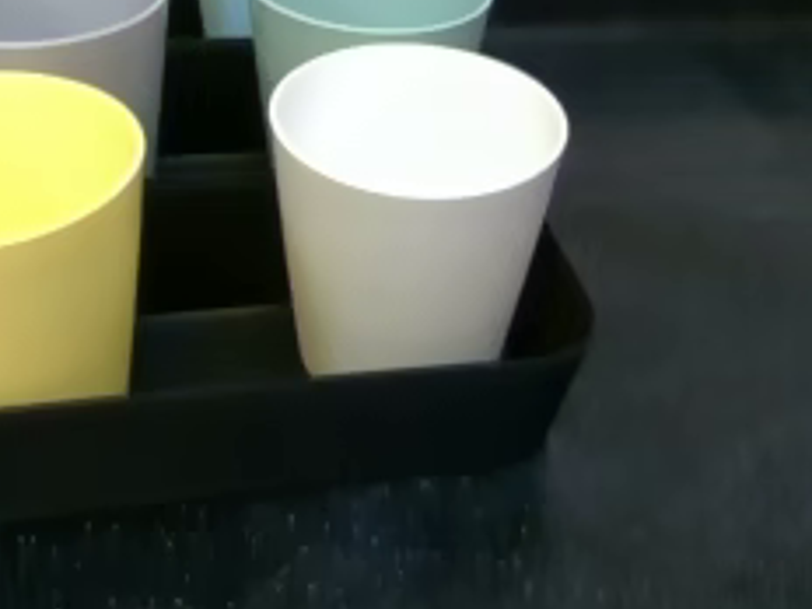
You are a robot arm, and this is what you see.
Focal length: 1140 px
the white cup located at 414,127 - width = 65 mm
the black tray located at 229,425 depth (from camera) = 272 mm
